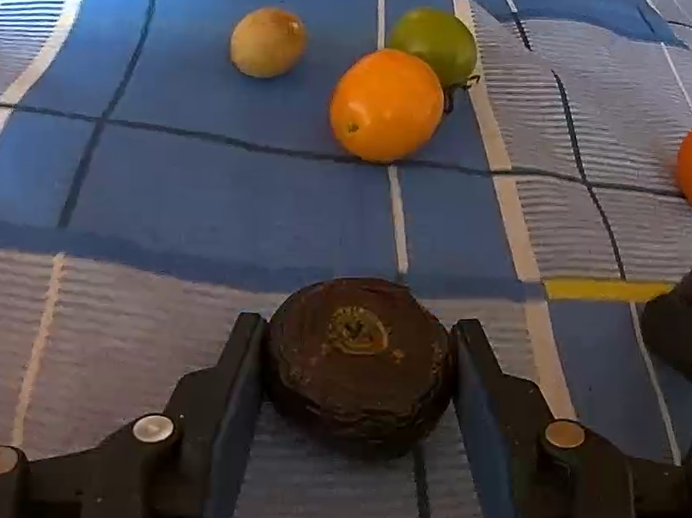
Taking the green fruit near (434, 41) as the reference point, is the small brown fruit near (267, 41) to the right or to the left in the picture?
Left
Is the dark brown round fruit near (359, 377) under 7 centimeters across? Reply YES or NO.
YES
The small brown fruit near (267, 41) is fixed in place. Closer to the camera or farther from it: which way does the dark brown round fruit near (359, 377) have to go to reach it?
Farther
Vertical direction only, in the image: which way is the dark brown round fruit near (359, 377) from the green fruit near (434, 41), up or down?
Down
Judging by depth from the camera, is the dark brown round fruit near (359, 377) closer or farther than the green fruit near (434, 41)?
Closer
